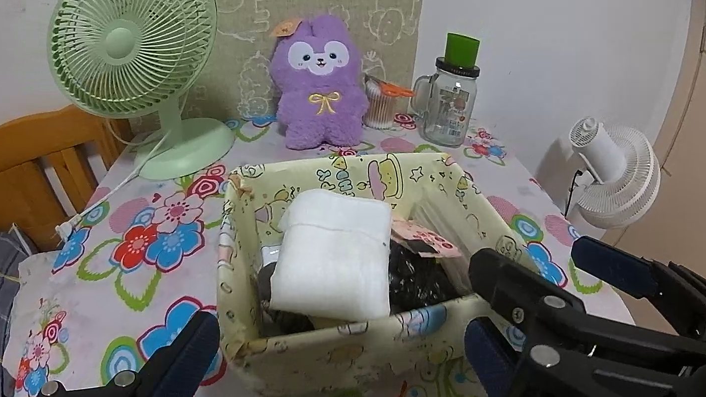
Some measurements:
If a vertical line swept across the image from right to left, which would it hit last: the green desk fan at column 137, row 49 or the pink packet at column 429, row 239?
The green desk fan
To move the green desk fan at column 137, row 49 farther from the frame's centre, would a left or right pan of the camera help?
Right
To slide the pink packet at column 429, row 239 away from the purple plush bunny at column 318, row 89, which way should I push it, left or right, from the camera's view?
Right
